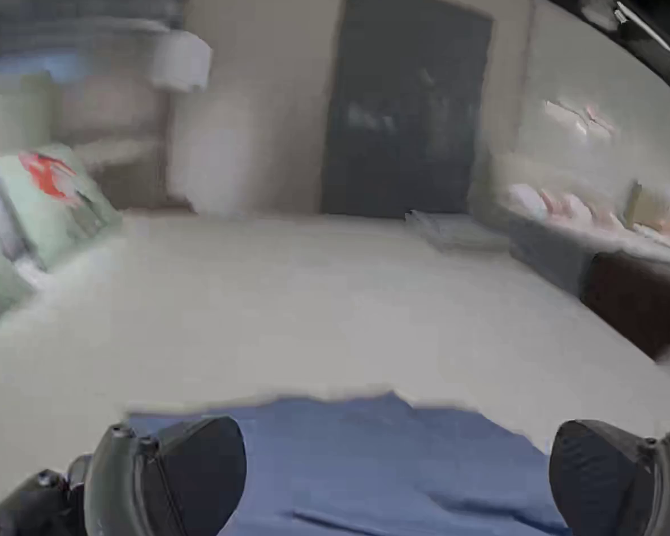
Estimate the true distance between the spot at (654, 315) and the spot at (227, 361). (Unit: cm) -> Taking depth into account, the spot at (654, 315) and the spot at (227, 361) are 178.8 centimetres apart.
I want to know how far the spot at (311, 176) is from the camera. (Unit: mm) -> The distance from the camera to the spot at (311, 176) is 2749 millimetres.
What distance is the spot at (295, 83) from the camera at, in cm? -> The spot at (295, 83) has a depth from the camera of 243.0 centimetres.
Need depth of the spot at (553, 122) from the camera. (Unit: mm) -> From the lens, the spot at (553, 122) is about 2599 millimetres away.
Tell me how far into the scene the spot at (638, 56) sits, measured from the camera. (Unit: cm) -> Seen from the camera, the spot at (638, 56) lies at a depth of 220.7 centimetres.
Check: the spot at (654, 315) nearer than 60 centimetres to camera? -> No
